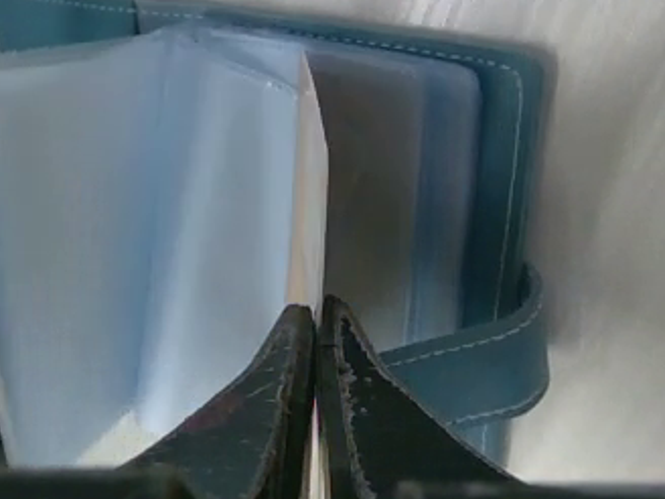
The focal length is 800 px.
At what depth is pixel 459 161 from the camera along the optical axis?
0.158 m

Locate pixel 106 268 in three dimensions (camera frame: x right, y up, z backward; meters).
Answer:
(-0.058, -0.005, -0.203)

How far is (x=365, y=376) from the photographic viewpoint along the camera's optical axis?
10.6cm

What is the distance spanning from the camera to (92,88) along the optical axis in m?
0.179

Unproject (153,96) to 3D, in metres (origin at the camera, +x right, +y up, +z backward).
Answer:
(-0.043, 0.037, -0.189)

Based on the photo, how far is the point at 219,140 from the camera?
0.186 m

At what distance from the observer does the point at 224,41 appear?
0.579 ft

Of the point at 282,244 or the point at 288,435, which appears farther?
the point at 282,244

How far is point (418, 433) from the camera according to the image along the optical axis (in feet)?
0.288

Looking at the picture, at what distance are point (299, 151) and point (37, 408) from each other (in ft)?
0.320

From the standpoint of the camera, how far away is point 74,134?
0.591 ft

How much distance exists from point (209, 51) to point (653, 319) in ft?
0.360

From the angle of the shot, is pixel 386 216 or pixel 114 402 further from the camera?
pixel 114 402

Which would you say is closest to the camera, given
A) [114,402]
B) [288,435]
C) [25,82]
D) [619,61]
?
[288,435]

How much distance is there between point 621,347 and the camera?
0.510 feet

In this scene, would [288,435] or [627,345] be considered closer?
[288,435]

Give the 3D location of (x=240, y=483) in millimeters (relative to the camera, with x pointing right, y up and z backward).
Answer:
(-8, -21, -72)

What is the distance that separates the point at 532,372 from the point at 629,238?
3.1cm

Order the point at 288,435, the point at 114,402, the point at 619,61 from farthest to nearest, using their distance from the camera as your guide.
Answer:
the point at 114,402 → the point at 619,61 → the point at 288,435

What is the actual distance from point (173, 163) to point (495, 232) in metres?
0.083

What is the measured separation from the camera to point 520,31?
0.474 feet

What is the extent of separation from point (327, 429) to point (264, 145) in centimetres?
9.9

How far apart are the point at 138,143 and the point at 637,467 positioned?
5.26 inches
